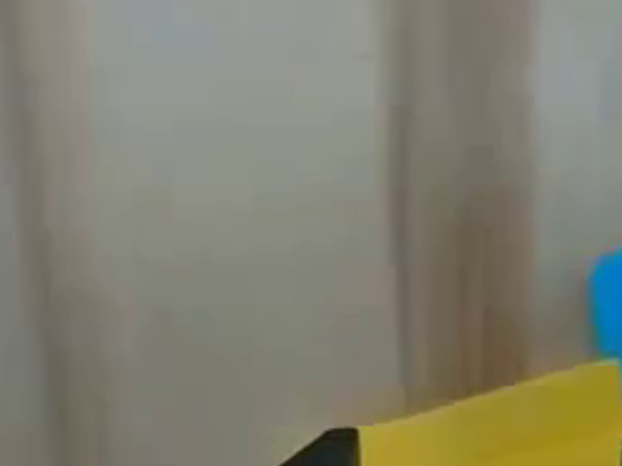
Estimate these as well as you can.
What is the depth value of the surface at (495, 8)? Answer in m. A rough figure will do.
0.13m
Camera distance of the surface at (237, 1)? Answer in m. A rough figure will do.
0.13m
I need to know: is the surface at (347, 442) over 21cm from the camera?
No
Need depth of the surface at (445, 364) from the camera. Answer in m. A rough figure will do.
0.13m
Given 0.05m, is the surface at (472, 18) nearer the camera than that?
No
